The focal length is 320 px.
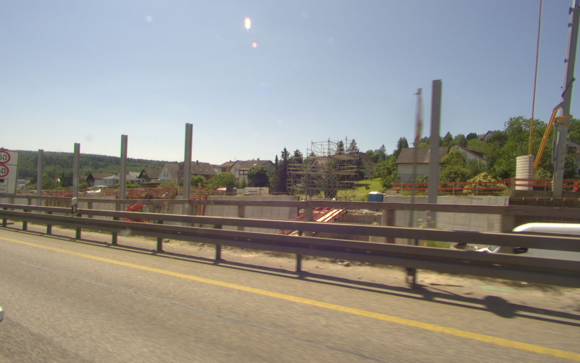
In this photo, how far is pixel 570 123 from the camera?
31.8 meters

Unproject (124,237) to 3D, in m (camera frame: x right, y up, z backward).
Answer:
(-5.15, -1.69, -9.79)

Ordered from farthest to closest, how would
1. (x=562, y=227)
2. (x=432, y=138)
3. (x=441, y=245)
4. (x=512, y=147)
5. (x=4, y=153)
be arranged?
(x=512, y=147) > (x=4, y=153) > (x=562, y=227) > (x=432, y=138) > (x=441, y=245)

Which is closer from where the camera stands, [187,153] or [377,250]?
[187,153]

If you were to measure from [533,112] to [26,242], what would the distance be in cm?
4184

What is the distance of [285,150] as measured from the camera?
2663 inches

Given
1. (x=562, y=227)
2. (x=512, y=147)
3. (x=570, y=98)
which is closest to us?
(x=562, y=227)

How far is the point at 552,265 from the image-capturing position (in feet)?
41.5

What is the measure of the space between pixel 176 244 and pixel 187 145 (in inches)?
250

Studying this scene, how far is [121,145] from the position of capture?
16.6m

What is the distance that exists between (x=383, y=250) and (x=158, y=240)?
757 inches

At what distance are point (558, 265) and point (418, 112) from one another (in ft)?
39.8

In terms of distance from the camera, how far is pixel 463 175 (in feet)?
185

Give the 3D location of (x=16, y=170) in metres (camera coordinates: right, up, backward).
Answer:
(-12.57, 0.50, -14.36)

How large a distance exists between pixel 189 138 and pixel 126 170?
522 cm

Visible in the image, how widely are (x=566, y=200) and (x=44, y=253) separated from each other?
30.6 metres

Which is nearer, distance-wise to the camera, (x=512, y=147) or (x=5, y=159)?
(x=5, y=159)

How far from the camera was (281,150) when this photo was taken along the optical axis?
68.1 metres

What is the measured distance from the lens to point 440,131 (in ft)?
28.8

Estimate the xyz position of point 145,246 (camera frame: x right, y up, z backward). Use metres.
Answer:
(-3.78, -1.64, -8.21)

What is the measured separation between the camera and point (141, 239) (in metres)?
9.40

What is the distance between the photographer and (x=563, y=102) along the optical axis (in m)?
32.1

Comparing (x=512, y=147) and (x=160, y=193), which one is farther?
(x=512, y=147)
